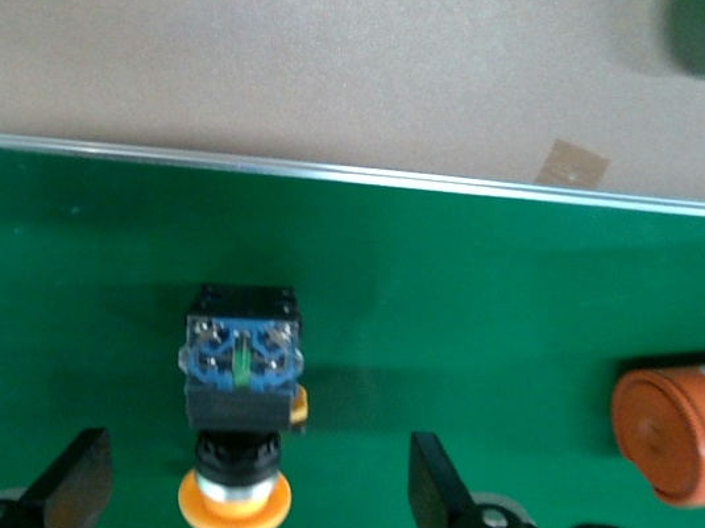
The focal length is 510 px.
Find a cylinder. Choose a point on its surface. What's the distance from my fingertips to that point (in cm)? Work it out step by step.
Where the fingertips would meet: at (264, 445), depth ≈ 16.4 cm
Cylinder: at (667, 448), depth ≈ 17.6 cm
Forward = object depth − fingertip depth = 17.6 − 16.4 = 1.2 cm
Right of the fingertips ≈ 13.9 cm
Down from the fingertips ≈ 0.6 cm
Straight-line distance = √(forward² + right² + down²) = √(1.2² + 13.9² + 0.6²) = 14.0 cm
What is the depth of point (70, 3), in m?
0.202
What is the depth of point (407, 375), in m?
0.187
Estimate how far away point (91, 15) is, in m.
0.204
